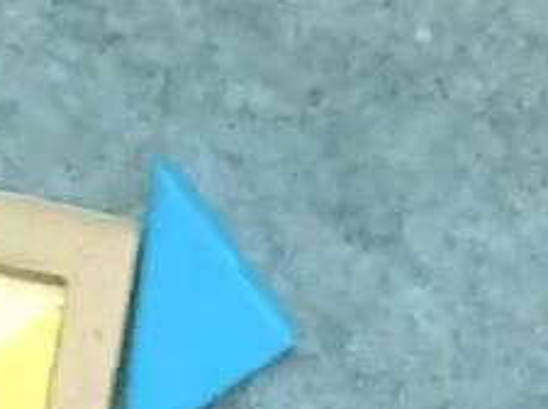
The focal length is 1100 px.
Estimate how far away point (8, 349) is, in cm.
16.4
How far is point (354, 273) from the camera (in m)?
0.168
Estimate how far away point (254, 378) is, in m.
0.172
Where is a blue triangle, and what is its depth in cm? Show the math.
Position in the image: (213, 325)
Endpoints: (135, 302), (287, 319)
Span in pixels = √((287 − 135)² + (319 − 302)²) = 153 px
Actual span ≈ 2.3 cm
Depth = focal length × actual span / span in pixels = 1100 × 2.3 / 153 = 16.5 cm
